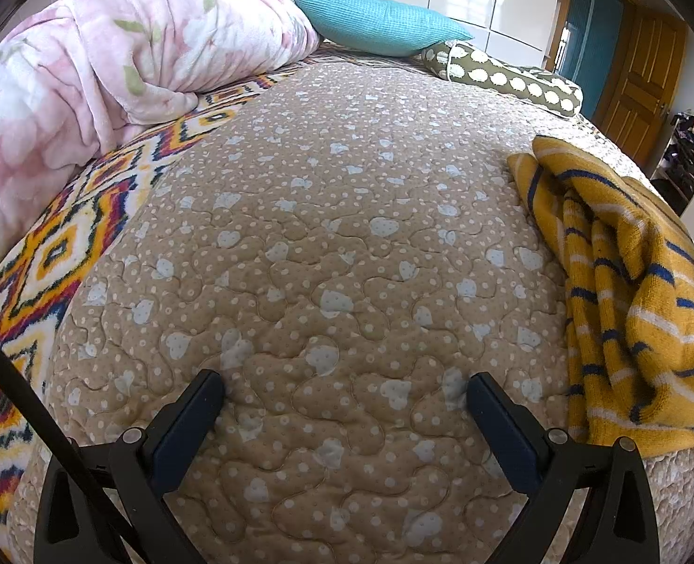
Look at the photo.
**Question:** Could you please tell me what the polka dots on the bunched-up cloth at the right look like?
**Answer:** It has stripes, not polka dots.

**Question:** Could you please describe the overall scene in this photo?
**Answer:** The photo looks across a bed with a quilted, patterned cover, and two dark gripper fingers are visible in the foreground. A fluffy floral blanket lies on the left, a striped cloth is bunched up on the right, and pillows rest at the far end. A wooden door can be seen in the background.

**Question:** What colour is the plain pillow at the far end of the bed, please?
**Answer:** Turquoise blue.

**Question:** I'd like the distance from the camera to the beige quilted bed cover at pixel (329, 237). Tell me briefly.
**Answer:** Approximately 15.3 centimeters.

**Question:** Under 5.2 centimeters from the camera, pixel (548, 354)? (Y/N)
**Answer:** N

